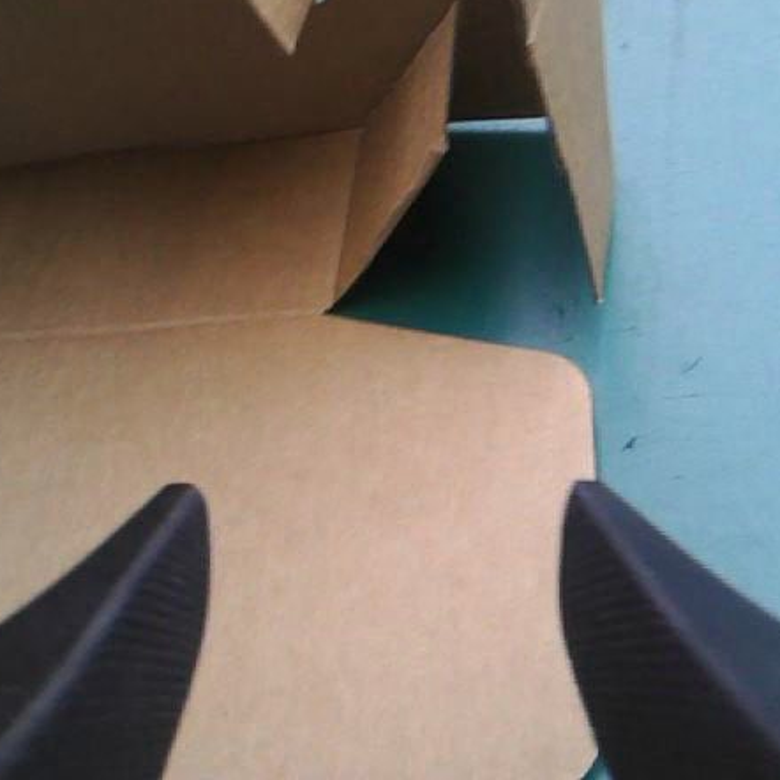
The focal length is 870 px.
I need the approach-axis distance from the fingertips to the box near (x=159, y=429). 169mm.
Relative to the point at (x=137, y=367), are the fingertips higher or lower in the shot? Lower.
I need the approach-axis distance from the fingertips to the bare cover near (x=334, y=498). 132mm.
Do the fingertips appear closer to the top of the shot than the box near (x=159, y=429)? No.
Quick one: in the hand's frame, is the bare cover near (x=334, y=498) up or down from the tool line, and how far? 77mm down.
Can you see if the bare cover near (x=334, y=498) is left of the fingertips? Yes.
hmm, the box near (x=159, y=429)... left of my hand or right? Left.
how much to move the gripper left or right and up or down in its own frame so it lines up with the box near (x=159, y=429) 75mm left; 73mm down.
